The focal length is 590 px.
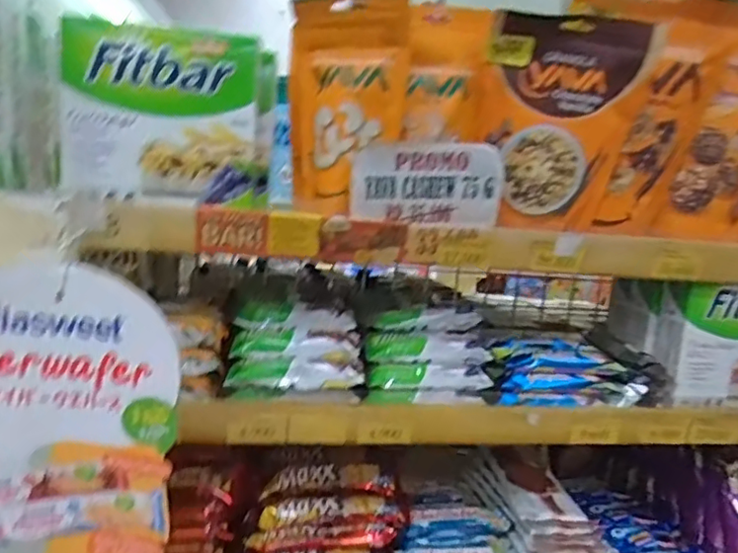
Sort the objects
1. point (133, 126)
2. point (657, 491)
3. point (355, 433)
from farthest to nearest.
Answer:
point (657, 491) > point (355, 433) > point (133, 126)

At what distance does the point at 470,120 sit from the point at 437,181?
8.1 cm

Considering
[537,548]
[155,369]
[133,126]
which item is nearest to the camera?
[155,369]

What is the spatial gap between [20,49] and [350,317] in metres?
0.361

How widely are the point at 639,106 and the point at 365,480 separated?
47.7 cm

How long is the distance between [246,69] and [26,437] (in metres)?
0.326

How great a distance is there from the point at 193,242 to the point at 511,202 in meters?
0.283

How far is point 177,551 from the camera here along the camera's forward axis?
570mm

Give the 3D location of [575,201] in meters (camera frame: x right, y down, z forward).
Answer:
(0.185, -0.067, 0.531)

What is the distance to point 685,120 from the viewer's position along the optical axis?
536mm

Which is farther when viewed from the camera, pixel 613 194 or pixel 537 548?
pixel 537 548

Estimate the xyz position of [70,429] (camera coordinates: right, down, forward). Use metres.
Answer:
(-0.194, 0.099, 0.378)

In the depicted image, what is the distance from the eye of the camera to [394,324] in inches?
23.76

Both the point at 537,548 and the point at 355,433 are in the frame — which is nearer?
the point at 355,433

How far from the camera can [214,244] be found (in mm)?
492

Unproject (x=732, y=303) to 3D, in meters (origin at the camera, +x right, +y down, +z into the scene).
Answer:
(0.371, 0.028, 0.603)

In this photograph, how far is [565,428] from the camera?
1.871 ft

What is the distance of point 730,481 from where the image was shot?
68.7 centimetres

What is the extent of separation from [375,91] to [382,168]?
6.8cm

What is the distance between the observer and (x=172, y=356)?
373 mm

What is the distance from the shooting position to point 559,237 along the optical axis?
0.538 m

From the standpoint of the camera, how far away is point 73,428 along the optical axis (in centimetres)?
37.8

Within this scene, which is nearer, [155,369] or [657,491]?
[155,369]
